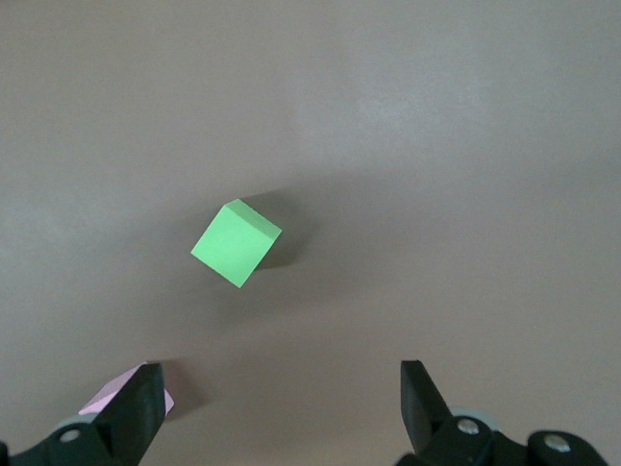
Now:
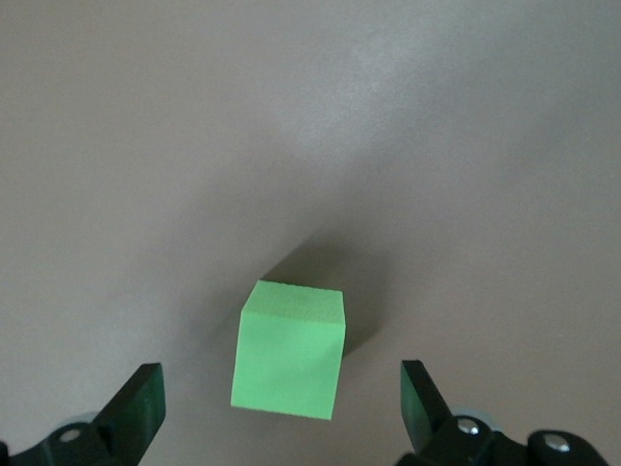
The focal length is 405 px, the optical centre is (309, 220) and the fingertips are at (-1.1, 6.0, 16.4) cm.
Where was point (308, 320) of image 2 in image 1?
[256, 228]
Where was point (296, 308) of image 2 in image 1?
[253, 220]
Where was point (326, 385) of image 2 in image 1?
[248, 266]
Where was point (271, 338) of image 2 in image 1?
[232, 226]
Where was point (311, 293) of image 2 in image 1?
[263, 220]
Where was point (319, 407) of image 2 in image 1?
[237, 276]
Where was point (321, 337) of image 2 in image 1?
[258, 239]
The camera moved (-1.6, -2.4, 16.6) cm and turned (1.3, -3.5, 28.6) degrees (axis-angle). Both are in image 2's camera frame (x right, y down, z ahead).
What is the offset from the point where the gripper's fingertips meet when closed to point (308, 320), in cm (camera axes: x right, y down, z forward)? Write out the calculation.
In image 1: (256, 228)
Lens distortion: small
Corrected for the turn = (256, 228) rotated by (-1.3, 3.5, -28.6) degrees = (292, 255)
Parallax in y = 255 - 320 = -65 px
Pixels from centre = 255 - 220 = 35 px
Depth = (focal length * move down - pixels from centre * move ahead) / parallax = (405 * (-2.4) - 35 * 16.6) / (-65) = (-972 - 581) / (-65) = -1553 / (-65) = 23.9 cm
Right of the camera = (x - centre x) * depth / focal length = (308 - 309) * 23.9 / 405 = -0.1 cm
Down from the camera = (y - centre y) * depth / focal length = (320 - 220) * 23.9 / 405 = 5.9 cm
Offset = (right, down, depth) - fingertips = (-0.1, 5.9, 23.9) - (-1.1, 6.0, 16.4) = (1.0, -0.1, 7.5) cm
Would the fingertips close on that exact spot? no
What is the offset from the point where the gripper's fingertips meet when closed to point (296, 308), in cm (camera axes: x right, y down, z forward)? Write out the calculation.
In image 1: (253, 220)
Lens distortion: small
Corrected for the turn = (253, 220) rotated by (-1.3, 3.5, -28.6) degrees = (286, 249)
Parallax in y = 249 - 308 = -59 px
Pixels from centre = 249 - 220 = 29 px
Depth = (focal length * move down - pixels from centre * move ahead) / parallax = (405 * (-2.4) - 29 * 16.6) / (-59) = (-972 - 481.4) / (-59) = -1453.4 / (-59) = 24.6 cm
Right of the camera = (x - centre x) * depth / focal length = (296 - 309) * 24.6 / 405 = -0.8 cm
Down from the camera = (y - centre y) * depth / focal length = (308 - 220) * 24.6 / 405 = 5.3 cm
Offset = (right, down, depth) - fingertips = (-0.8, 5.3, 24.6) - (-1.1, 6.0, 16.4) = (0.3, -0.7, 8.2) cm
Would the fingertips close on that exact spot? no
